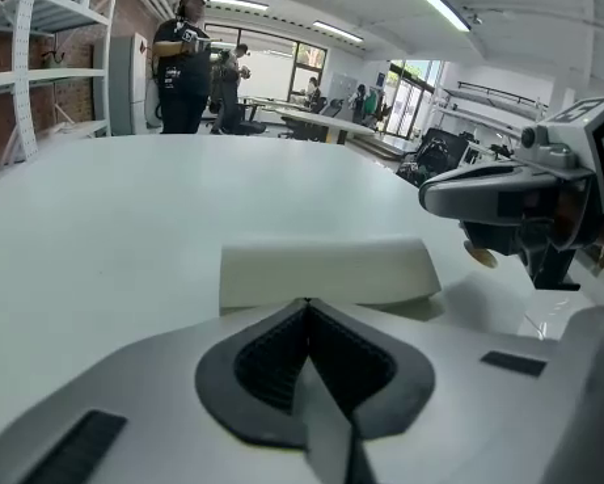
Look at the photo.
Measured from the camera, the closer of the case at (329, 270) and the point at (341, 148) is the case at (329, 270).
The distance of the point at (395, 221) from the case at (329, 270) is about 17 cm.
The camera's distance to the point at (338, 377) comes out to 9 cm.
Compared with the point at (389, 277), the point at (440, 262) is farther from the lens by 6 cm.
